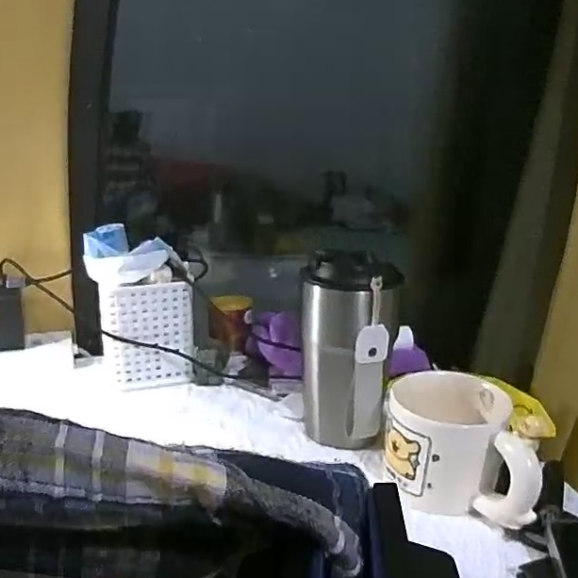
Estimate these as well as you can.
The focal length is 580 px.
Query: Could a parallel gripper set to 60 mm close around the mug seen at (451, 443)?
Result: No.
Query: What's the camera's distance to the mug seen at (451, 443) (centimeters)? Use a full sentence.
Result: Looking through the camera, the mug seen at (451, 443) is about 41.9 cm away.
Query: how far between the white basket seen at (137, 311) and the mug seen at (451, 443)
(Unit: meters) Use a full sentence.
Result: Going straight from the white basket seen at (137, 311) to the mug seen at (451, 443) covers 0.337 m.
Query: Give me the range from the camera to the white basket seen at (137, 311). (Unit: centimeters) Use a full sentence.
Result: The range from the camera to the white basket seen at (137, 311) is 55.9 cm.
